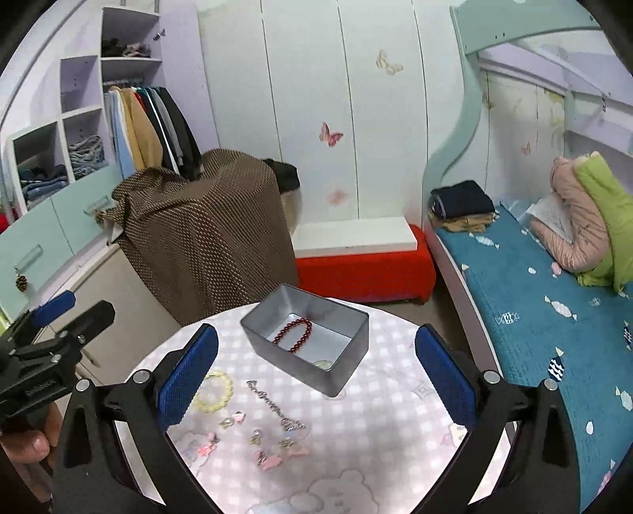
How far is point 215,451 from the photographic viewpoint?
0.672ft

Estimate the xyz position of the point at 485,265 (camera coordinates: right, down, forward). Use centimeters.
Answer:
(67.6, 2.9, 81.0)

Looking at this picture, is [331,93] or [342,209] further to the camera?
[342,209]

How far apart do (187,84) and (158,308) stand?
46.12 inches

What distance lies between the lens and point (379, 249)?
113.5cm

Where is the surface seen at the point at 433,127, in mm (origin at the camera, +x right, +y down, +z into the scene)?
(616, -682, 1045)

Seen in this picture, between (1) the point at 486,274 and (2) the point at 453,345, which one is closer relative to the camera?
(1) the point at 486,274

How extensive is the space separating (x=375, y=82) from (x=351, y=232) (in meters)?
0.81

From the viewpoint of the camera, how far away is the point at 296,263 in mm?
1181

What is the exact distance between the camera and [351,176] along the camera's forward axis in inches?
49.86

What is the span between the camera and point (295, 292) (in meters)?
0.35

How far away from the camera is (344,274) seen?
1.18 meters

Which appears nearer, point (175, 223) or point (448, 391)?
point (448, 391)

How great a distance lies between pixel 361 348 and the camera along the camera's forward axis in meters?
0.29

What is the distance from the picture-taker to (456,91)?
2.961 feet

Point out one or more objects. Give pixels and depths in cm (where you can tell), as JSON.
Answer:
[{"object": "dark red bead bracelet", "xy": [295, 336]}, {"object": "grey metal tin", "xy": [340, 372], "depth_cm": 25.1}, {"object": "blue cover", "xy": [534, 301]}, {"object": "pale stone", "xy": [323, 364]}, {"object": "round table", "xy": [380, 447], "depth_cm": 19.7}]

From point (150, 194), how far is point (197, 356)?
34.57 inches

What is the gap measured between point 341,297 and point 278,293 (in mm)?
948
